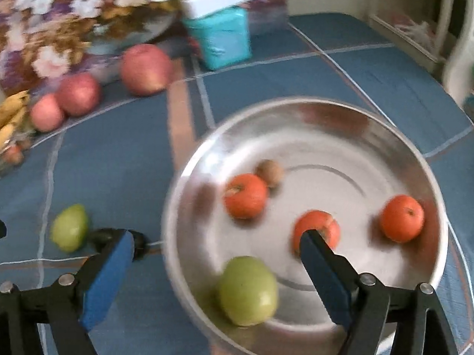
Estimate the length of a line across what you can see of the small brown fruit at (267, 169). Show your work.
True span ≈ 2.4 cm
Edges: (260, 162), (280, 182)
Span in the image = √((280 - 260)² + (182 - 162)²) = 28 px
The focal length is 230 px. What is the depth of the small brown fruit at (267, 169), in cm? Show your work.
Depth = focal length · true span / span in the image = 230 · 2.4 / 28 = 19.7 cm
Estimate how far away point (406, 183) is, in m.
0.160
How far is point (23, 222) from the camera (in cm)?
24.2
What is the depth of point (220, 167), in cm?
21.4
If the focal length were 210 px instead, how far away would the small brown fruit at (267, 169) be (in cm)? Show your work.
Depth = focal length · true span / span in the image = 210 · 2.4 / 28 = 18.0 cm
